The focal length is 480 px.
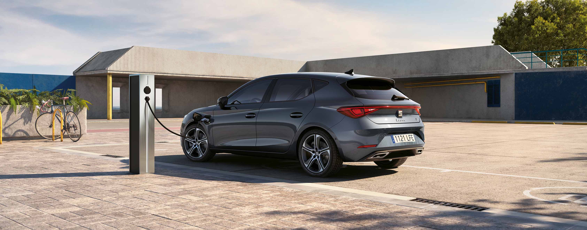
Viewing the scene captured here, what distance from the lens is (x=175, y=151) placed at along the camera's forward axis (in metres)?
10.2

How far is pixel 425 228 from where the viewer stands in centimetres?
383

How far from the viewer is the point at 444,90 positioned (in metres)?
35.1

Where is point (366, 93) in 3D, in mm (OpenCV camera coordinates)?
(990, -296, 6484)

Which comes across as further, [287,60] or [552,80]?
[287,60]

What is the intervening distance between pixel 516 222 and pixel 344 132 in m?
2.57

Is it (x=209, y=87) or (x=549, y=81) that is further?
(x=209, y=87)

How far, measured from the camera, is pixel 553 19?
46406 millimetres

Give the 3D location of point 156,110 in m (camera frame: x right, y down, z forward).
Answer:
(-11.02, -0.40, 38.38)

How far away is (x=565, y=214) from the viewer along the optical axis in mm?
4383

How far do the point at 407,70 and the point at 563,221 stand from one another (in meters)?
31.3

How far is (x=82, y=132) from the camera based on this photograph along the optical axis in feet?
44.8

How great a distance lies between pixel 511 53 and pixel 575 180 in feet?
85.9

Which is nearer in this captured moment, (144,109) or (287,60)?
(144,109)

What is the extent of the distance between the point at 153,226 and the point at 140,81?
3190mm

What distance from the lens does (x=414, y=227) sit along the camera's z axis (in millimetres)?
3865

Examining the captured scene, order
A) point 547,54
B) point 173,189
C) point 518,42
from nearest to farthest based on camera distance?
point 173,189
point 547,54
point 518,42

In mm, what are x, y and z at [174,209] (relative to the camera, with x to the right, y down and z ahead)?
(-1111, 889, 4484)

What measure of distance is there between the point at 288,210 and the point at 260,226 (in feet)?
2.18

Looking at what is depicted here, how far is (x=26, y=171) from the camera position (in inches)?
277

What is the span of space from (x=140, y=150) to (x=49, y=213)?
2362 mm

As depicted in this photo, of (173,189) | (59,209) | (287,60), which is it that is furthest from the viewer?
(287,60)

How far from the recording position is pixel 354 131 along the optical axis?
6133mm
